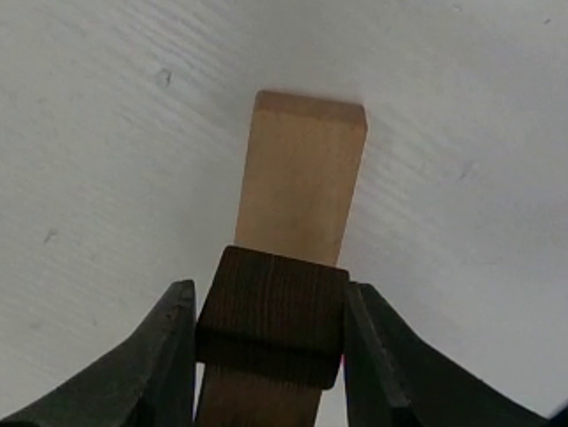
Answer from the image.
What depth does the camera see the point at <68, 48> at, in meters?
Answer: 0.182
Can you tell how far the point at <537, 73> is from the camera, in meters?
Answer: 0.180
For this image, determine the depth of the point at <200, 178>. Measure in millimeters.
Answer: 201
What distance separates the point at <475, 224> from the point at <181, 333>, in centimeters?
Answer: 11.7
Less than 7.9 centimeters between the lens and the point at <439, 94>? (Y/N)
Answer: N.
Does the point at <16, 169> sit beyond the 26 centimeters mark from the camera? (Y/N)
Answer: N.
